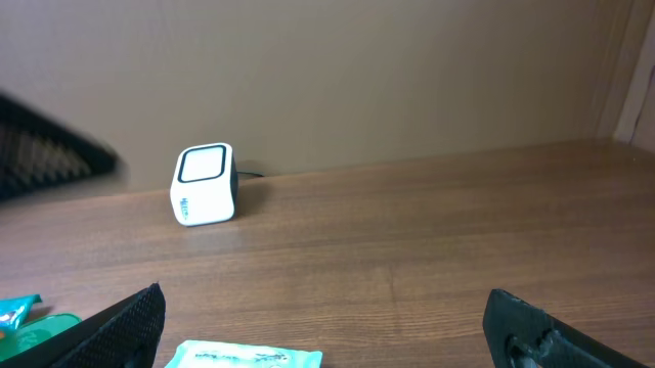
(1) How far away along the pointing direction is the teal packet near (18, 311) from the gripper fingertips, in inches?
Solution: The teal packet near (18, 311): 7.4 in.
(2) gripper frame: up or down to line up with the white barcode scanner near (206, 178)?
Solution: Move down.
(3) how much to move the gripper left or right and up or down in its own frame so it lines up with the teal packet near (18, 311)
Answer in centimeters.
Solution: It's 32.8 cm to the left and 20.0 cm down.
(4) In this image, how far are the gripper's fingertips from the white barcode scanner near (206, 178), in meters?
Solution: roughly 0.438 m
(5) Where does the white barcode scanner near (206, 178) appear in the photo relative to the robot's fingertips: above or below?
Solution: The white barcode scanner near (206, 178) appears above the robot's fingertips in the photo.
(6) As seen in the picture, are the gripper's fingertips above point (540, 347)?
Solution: Yes.
